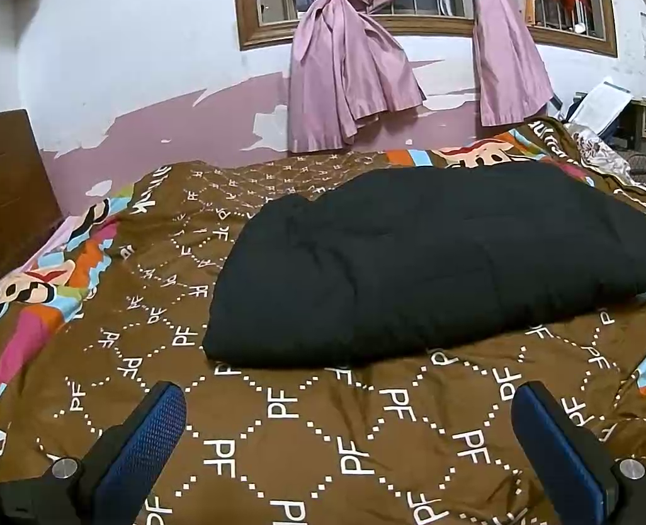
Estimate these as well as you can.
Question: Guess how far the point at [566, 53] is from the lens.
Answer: The depth is 1.300 metres.

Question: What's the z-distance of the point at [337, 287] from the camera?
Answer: 0.335 metres.

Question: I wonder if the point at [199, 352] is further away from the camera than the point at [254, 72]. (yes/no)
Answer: No.

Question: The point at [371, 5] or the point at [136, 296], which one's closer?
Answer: The nearer one is the point at [136, 296].

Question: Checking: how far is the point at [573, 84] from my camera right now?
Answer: Looks like 1.355 metres.

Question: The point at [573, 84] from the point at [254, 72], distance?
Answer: Approximately 1.388 metres.

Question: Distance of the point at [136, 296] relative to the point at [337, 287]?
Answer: Approximately 0.326 metres.

